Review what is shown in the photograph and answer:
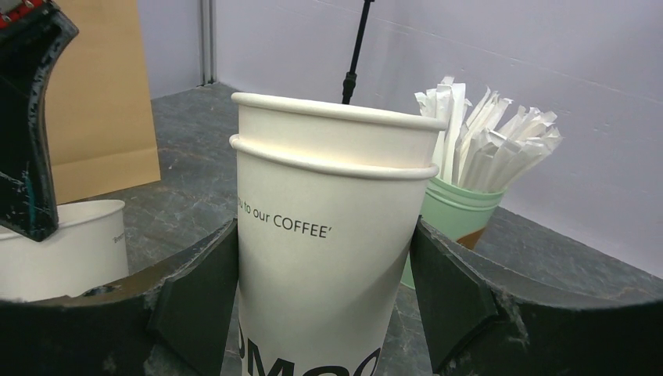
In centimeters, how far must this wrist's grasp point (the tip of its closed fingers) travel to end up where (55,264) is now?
17.6

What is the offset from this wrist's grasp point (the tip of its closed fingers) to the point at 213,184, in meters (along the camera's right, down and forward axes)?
(-0.177, -0.024, 0.369)

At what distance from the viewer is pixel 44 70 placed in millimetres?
154

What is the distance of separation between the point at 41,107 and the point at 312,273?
0.160 metres

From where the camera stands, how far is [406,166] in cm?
10.8

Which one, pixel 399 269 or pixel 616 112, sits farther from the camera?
pixel 616 112

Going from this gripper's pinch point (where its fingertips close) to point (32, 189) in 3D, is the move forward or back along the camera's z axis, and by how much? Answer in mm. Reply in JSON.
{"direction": "forward", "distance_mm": 31}

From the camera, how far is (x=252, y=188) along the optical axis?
0.375ft

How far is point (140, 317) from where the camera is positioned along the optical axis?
0.067 metres

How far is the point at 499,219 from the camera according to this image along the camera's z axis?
1.907 feet

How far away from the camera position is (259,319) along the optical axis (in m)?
0.127

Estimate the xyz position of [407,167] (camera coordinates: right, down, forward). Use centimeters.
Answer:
(2.5, -0.7, 10.8)

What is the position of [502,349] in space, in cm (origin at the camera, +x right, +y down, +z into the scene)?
(3.6, 3.3, 6.9)

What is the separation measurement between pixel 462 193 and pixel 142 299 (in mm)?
317

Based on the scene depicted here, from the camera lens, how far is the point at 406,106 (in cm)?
66.0

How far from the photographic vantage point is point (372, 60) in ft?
2.163

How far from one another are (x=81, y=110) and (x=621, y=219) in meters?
0.794

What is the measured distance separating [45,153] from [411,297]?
37.5 cm

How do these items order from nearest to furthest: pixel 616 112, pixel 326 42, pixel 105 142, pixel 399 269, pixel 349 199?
pixel 349 199 < pixel 399 269 < pixel 105 142 < pixel 616 112 < pixel 326 42

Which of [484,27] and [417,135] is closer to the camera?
[417,135]

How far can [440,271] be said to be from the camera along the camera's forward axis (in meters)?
0.107

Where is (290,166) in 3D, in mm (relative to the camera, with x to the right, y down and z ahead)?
(-12, -7, 103)

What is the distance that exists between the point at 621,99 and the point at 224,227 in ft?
1.981

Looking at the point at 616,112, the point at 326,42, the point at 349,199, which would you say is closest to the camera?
the point at 349,199

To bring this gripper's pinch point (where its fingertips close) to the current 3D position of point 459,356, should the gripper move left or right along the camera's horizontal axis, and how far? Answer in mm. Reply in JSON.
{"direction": "right", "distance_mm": 37}

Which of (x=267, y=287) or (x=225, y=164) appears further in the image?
(x=225, y=164)

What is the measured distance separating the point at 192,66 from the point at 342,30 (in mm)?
422
